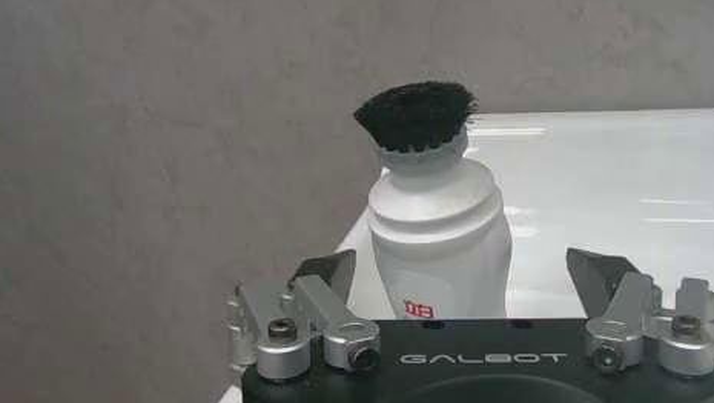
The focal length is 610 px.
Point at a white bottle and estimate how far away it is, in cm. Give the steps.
Pixel: (441, 239)
Endpoints: (374, 246), (505, 219)
Size in the image = sqrt((505 - 374)**2 + (246 - 219)**2) = 134 px
Physical size ~ 3.7 cm
Distance from the camera = focal length * physical size / size in the image = 610 * 3.7 / 134 = 16.8 cm
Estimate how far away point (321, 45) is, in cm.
38.1
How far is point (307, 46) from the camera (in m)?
0.385
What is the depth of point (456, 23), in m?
0.352
